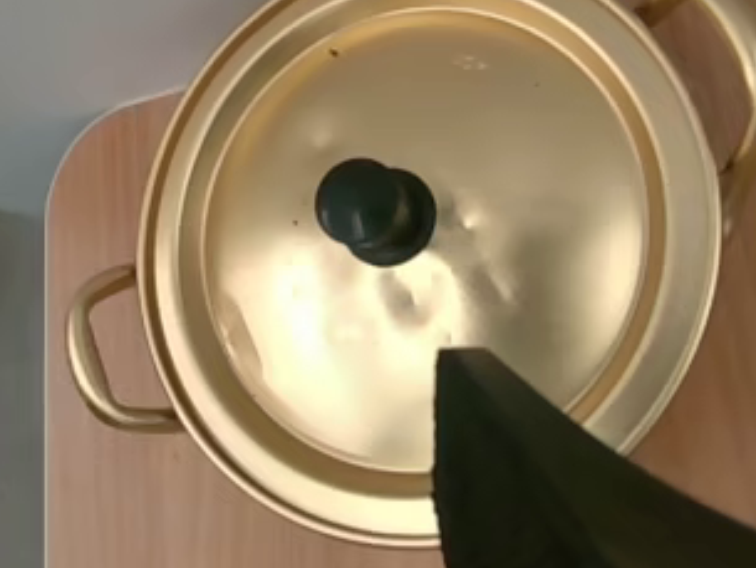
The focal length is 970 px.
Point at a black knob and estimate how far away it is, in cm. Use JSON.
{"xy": [373, 212], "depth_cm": 24.8}
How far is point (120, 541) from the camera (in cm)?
37.6
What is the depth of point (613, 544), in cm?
6.7
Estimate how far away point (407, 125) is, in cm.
27.8
